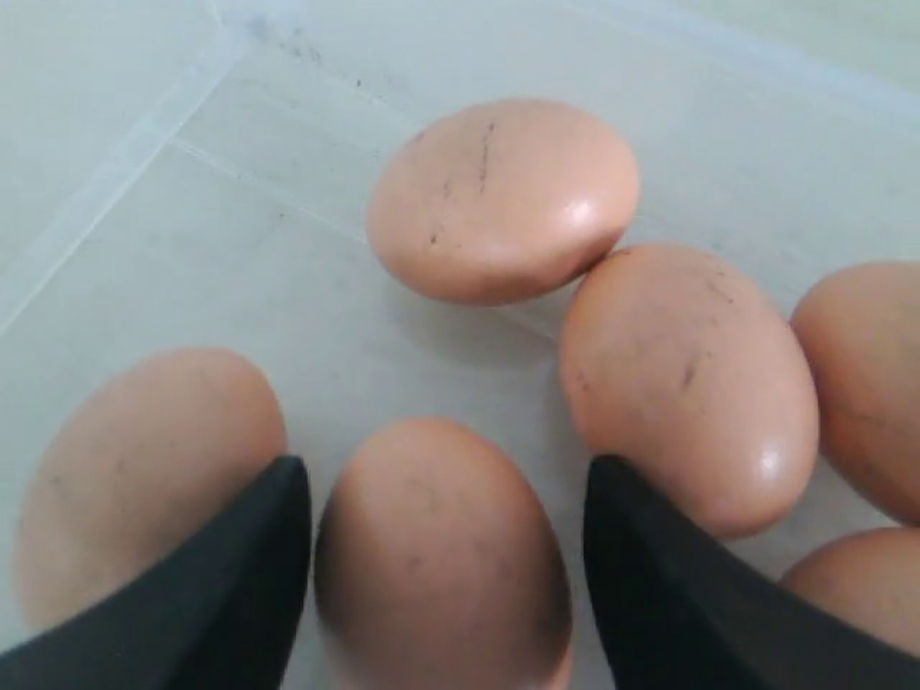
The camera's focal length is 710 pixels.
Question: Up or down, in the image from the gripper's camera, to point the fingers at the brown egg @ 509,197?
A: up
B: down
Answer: A: up

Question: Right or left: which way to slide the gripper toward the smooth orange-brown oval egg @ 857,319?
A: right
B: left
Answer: A: right

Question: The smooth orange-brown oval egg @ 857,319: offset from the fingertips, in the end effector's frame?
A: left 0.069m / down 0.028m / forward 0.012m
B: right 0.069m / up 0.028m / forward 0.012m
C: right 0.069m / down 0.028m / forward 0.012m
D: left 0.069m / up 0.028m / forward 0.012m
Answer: B: right 0.069m / up 0.028m / forward 0.012m

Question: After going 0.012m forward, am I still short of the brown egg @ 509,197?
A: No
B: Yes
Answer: B: Yes

